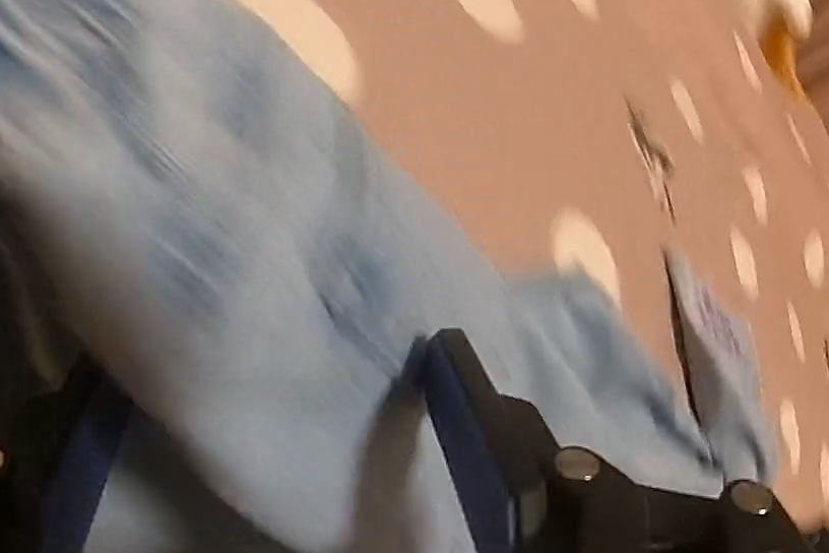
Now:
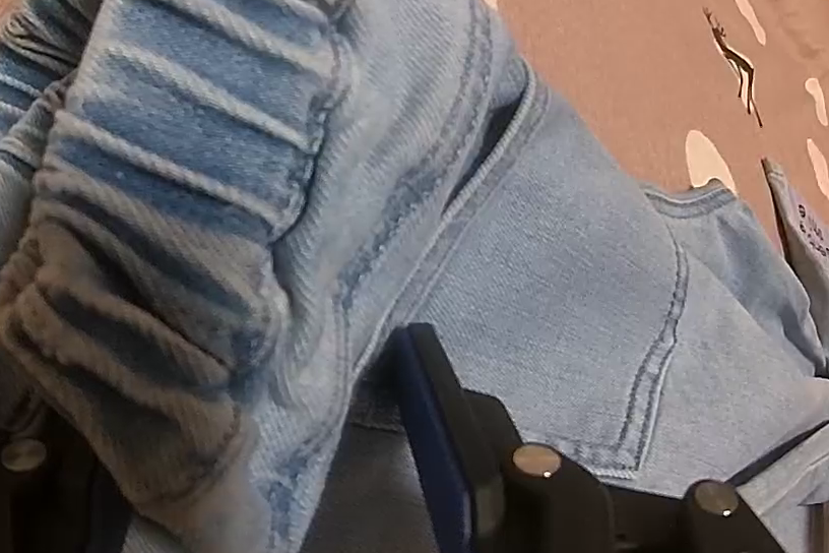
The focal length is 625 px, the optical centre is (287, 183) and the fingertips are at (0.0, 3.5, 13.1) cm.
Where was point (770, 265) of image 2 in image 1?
[629, 354]
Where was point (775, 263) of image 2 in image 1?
[636, 352]
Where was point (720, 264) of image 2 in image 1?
[570, 349]
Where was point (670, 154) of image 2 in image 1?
[538, 239]
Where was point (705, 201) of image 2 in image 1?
[557, 287]
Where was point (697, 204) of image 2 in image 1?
[548, 290]
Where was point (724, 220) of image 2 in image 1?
[577, 307]
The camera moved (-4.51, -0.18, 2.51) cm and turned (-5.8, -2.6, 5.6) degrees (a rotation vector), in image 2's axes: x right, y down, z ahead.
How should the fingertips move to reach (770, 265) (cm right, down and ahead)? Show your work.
Same point in image 1: (629, 354)
Lens distortion: too large to triangulate
Depth by eye ≈ 21.8 cm
Right of the camera ≈ 21.8 cm
Down from the camera ≈ 3.7 cm
Offset = (right, down, depth) - fingertips = (21.8, 3.7, 21.8) - (0.0, 3.5, 13.1) = (21.8, 0.2, 8.7) cm
Would the fingertips close on that exact spot? no
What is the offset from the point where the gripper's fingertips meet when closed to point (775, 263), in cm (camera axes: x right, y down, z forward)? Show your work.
Same point in image 1: (636, 352)
Lens distortion: too large to triangulate
Depth by eye ≈ 21.9 cm
Right of the camera ≈ 22.3 cm
Down from the camera ≈ 3.7 cm
Offset = (right, down, depth) - fingertips = (22.3, 3.7, 21.9) - (0.0, 3.5, 13.1) = (22.3, 0.2, 8.8) cm
Would the fingertips close on that exact spot? no
